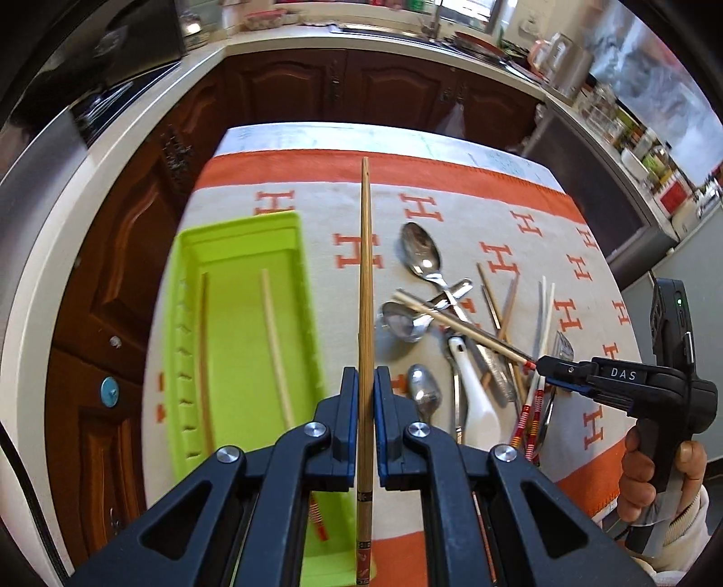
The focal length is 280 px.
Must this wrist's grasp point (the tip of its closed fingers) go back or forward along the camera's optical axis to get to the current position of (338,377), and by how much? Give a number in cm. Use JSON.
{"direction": "forward", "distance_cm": 9.3}

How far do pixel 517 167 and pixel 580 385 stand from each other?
0.445m

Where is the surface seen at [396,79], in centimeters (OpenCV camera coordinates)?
(11.2, -69.9, 64.2)

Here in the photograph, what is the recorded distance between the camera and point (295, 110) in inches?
27.55

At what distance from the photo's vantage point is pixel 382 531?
0.168 meters

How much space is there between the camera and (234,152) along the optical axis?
0.330 metres

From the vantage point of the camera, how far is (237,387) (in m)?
0.205

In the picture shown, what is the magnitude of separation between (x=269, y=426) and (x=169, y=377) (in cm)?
8.6

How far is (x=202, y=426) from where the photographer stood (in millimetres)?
181

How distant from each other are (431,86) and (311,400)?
939mm

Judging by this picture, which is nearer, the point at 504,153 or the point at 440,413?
the point at 440,413

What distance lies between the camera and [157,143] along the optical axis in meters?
0.318

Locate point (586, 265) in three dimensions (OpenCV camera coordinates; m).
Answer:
(0.370, -0.067, 0.339)

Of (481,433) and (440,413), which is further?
(440,413)

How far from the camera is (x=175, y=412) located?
0.505 feet

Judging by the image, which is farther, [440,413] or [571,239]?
[571,239]

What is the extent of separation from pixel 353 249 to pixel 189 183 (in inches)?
17.88

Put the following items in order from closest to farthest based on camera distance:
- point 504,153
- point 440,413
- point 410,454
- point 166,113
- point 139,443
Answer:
1. point 410,454
2. point 440,413
3. point 139,443
4. point 166,113
5. point 504,153

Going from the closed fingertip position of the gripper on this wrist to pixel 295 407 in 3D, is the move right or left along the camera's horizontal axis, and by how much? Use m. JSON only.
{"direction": "left", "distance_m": 0.051}

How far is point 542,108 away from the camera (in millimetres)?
659

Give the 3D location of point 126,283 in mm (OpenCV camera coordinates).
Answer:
(-336, -32, 295)

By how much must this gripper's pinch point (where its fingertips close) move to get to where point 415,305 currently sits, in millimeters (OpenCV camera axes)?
(48, -35, 101)

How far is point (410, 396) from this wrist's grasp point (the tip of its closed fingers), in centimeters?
10.9

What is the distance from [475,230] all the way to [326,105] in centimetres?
69.9

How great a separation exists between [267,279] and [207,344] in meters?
0.082

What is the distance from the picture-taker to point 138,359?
1.021 feet

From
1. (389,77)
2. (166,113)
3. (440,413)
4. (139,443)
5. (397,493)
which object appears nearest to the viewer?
(397,493)
